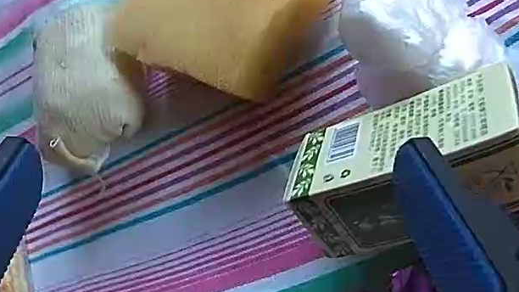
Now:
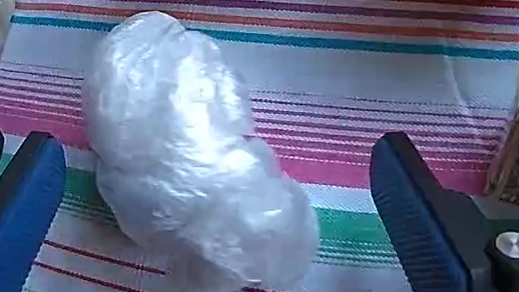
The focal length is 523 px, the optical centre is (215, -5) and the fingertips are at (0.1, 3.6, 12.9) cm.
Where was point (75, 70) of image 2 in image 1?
[75, 277]
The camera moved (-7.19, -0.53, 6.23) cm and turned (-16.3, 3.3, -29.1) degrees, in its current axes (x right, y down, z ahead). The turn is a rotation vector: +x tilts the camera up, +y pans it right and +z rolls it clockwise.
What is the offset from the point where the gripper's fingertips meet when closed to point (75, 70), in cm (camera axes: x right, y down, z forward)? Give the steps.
In image 1: (75, 277)
Lens distortion: too large to triangulate
Depth by eye ≈ 16.4 cm
Right of the camera ≈ -4.6 cm
Down from the camera ≈ 2.4 cm
Offset = (right, down, depth) - fingertips = (-4.6, 2.4, 16.4) - (0.1, 3.6, 12.9) = (-4.7, -1.2, 3.5) cm
Would closing now pinch that exact spot? no
